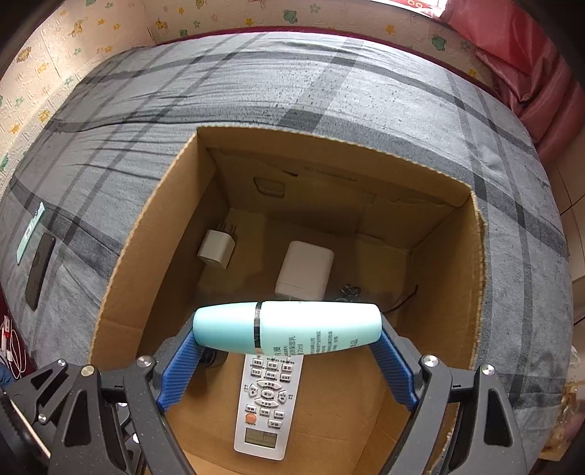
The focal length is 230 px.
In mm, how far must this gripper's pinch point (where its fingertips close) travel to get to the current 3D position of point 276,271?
92

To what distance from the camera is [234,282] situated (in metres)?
0.217

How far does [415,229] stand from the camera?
18.1 cm

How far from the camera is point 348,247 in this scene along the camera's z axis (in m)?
0.223

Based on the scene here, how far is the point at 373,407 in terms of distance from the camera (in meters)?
0.164

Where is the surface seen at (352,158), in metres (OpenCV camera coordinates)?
(0.043, -0.064, 0.138)

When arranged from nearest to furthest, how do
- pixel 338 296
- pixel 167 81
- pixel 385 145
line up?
pixel 338 296 < pixel 385 145 < pixel 167 81

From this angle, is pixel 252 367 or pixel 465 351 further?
pixel 252 367

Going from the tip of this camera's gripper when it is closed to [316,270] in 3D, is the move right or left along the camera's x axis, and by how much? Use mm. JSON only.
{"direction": "right", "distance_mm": 22}

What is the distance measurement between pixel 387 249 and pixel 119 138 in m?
0.543

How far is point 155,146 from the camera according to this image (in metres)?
0.311

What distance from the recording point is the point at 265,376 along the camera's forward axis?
16.3cm

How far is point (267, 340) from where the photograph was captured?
8.8 cm

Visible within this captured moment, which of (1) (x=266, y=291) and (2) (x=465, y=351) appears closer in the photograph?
(2) (x=465, y=351)

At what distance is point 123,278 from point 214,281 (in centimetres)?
10.9

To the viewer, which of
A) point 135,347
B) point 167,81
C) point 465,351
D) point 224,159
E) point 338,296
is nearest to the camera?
point 465,351

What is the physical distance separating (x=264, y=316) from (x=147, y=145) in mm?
400

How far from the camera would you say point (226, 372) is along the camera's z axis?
0.184 m

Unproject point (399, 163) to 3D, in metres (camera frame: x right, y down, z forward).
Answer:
(0.073, -0.059, 0.127)

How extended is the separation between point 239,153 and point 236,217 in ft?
0.293

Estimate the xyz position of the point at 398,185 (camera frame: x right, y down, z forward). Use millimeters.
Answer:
(79, -49, 143)

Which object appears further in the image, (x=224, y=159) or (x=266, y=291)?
(x=266, y=291)

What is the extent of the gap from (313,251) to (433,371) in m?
0.145

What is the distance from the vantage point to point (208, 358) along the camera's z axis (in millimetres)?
160

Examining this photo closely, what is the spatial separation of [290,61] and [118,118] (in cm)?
45.6

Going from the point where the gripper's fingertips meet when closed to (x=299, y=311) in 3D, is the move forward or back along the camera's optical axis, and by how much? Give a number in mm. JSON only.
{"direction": "back", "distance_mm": 36}

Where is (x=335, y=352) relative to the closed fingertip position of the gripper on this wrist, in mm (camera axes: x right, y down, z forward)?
(42, 54, 58)
